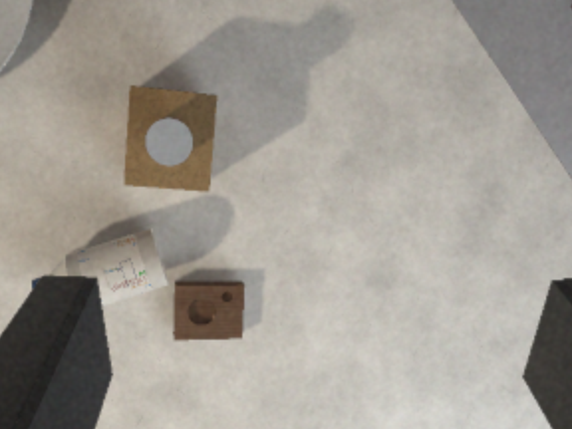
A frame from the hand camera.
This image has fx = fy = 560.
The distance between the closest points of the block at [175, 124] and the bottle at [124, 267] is 4.3cm.
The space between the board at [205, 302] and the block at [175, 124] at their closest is 9.8cm.
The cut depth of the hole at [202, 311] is 0.7cm.
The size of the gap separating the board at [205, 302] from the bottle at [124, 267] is 0.9cm.
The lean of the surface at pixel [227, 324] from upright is 90 deg.
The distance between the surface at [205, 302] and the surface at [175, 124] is 20.5cm.
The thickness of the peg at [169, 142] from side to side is 3.6cm.
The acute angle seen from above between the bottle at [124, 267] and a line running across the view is 15 deg.
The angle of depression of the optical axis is 74 deg.
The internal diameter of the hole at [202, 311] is 2.8cm.
